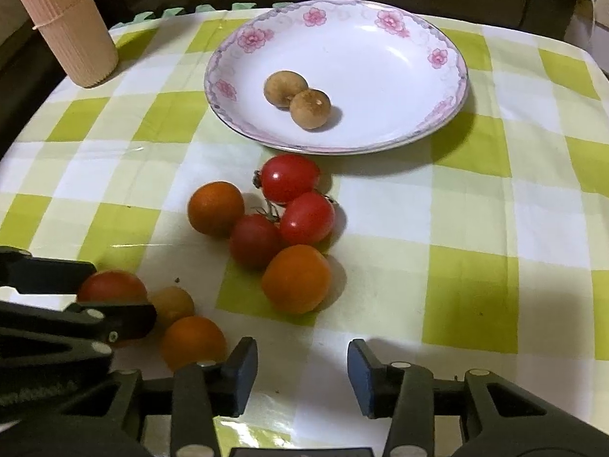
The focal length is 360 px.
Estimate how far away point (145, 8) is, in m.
0.335
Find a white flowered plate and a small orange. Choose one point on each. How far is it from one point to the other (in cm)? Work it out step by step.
White flowered plate: at (394, 77), depth ≈ 23.9 cm
Small orange: at (296, 281), depth ≈ 17.0 cm
Gap across the image ≈ 16.3 cm
Depth gap = 23.9 - 17.0 = 6.9 cm
Total distance = √(gap across the image² + depth gap²) = √(16.3² + 6.9²) = 17.7 cm
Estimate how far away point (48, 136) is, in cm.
27.0
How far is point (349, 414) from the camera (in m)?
0.166
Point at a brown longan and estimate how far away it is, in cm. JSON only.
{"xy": [280, 88], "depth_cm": 21.9}
